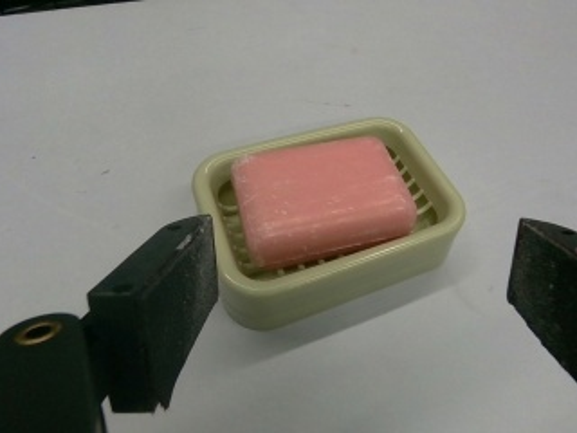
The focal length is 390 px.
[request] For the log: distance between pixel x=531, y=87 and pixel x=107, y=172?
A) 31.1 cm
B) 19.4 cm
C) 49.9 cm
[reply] A
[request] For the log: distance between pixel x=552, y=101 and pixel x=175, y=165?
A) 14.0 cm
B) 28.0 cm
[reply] B
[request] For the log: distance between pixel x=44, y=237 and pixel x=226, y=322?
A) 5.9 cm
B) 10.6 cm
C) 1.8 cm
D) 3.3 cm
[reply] B
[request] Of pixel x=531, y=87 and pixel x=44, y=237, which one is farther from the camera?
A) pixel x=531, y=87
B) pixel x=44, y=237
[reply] A
